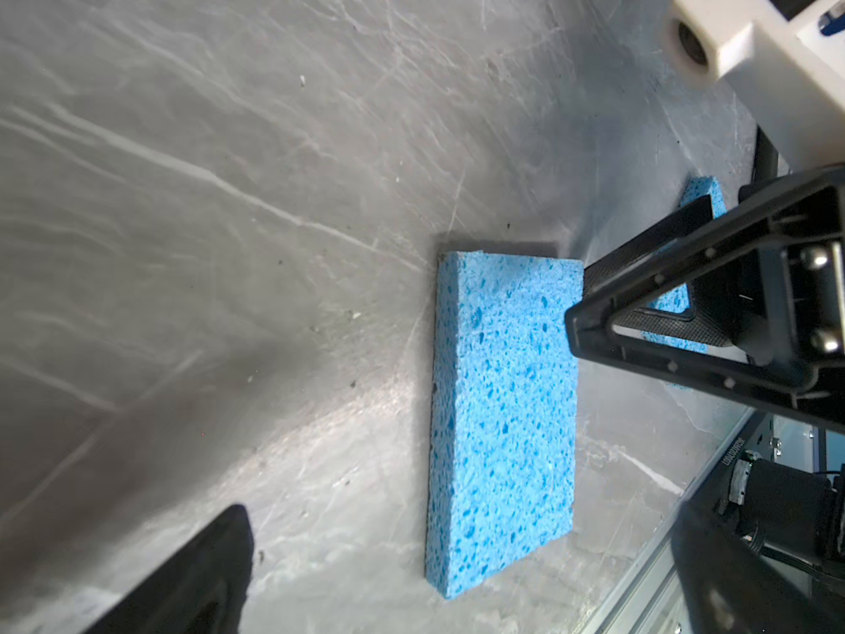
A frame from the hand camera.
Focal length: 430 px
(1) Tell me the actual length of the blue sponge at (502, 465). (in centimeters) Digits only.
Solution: 11.8
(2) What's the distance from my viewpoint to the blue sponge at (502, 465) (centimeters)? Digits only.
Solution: 16.9
